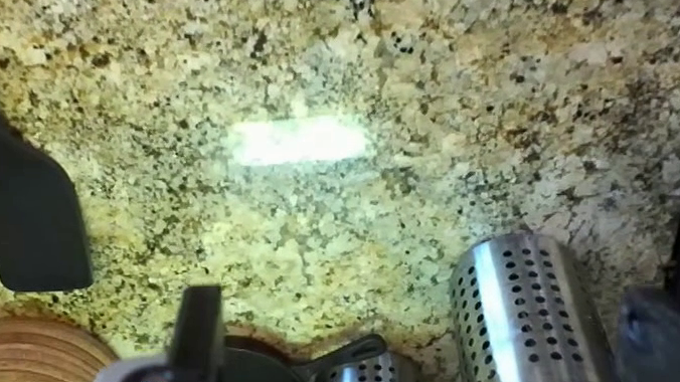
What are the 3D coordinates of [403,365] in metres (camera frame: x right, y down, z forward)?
(0.064, 0.177, 0.743)

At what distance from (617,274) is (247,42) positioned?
395 millimetres

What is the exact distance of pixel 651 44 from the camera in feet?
1.867

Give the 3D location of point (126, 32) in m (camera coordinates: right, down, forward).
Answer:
(-0.164, -0.120, 0.565)

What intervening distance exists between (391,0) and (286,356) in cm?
38.1

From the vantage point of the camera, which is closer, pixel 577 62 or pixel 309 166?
pixel 577 62

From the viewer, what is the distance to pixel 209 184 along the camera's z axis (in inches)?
25.29

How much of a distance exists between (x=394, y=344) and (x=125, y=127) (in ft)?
1.130

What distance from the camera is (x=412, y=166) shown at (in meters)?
0.629

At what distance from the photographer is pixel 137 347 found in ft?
2.492

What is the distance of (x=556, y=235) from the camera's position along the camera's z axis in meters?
0.667

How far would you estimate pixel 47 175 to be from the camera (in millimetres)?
631

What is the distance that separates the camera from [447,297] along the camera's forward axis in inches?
28.01

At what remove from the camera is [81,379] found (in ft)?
2.318

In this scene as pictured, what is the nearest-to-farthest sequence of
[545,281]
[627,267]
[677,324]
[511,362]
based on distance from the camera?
[677,324] < [511,362] < [545,281] < [627,267]

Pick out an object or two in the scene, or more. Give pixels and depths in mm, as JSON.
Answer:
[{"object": "black spatula", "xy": [30, 211], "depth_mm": 651}, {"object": "granite counter", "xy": [262, 22], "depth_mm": 561}]

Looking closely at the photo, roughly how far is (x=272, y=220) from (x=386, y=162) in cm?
11.8

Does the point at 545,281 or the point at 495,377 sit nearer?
the point at 495,377
